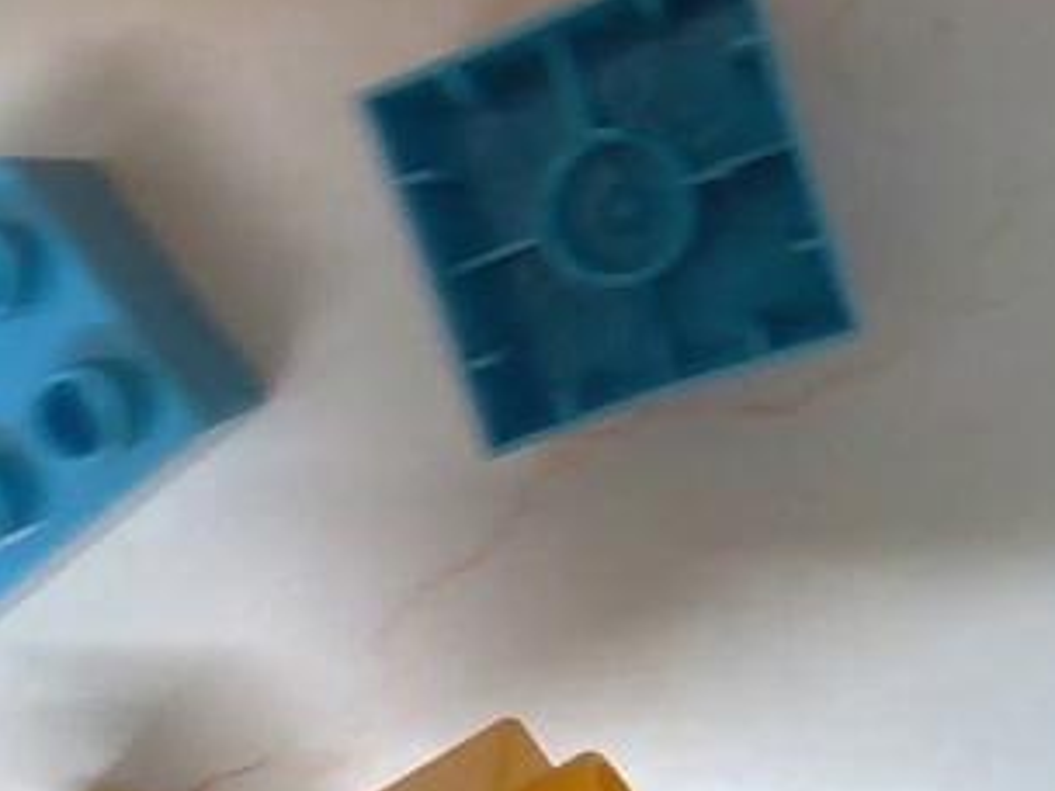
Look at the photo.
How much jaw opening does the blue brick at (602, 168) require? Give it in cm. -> 3.1 cm
